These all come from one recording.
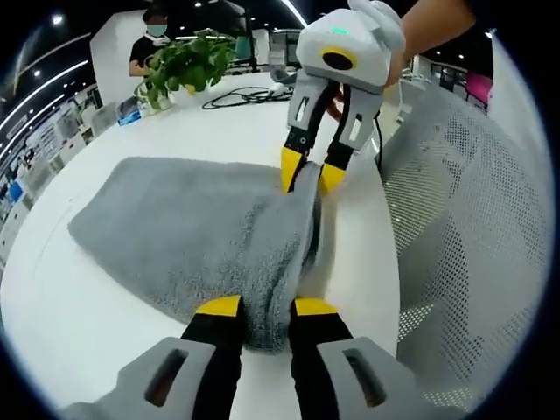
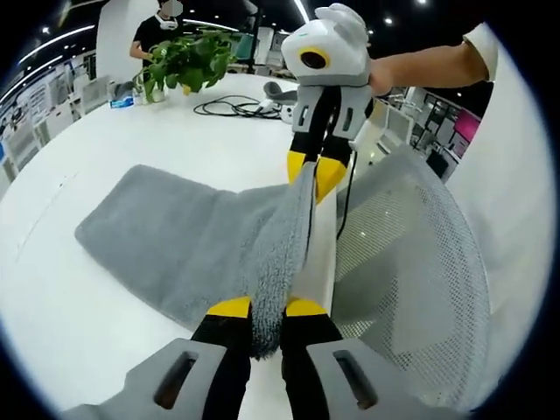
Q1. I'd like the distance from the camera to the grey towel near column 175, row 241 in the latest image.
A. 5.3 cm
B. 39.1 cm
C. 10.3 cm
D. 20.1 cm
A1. D.

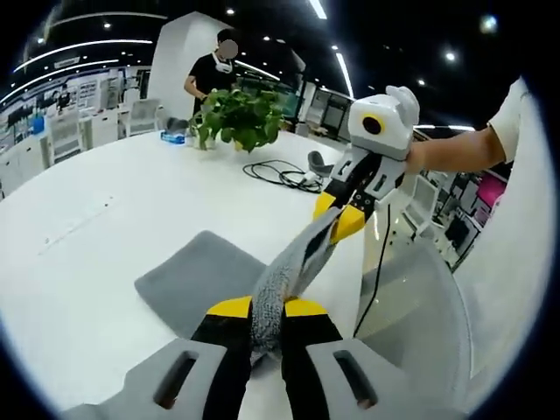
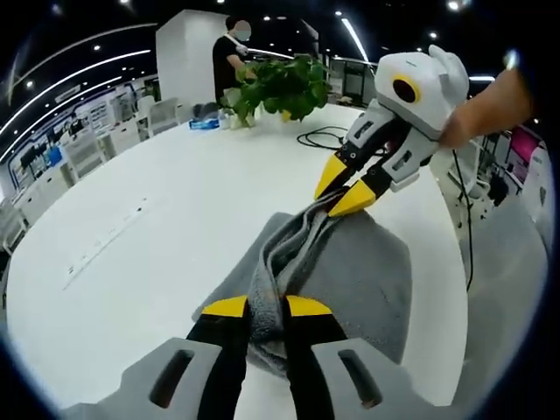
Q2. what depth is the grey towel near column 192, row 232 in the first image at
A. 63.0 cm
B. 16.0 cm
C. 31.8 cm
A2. B.

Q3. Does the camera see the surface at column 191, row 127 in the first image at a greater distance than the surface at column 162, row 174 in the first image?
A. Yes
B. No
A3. A.

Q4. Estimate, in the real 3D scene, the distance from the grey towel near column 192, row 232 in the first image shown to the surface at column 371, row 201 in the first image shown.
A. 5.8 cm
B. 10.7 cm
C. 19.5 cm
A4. C.

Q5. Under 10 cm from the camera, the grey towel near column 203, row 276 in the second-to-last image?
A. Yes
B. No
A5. B.

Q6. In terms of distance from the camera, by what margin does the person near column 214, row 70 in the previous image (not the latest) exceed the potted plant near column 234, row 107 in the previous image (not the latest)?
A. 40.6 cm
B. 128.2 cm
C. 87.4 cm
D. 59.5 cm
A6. D.

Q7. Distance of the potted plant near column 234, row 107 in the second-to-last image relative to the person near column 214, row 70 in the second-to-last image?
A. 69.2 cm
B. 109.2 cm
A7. B.

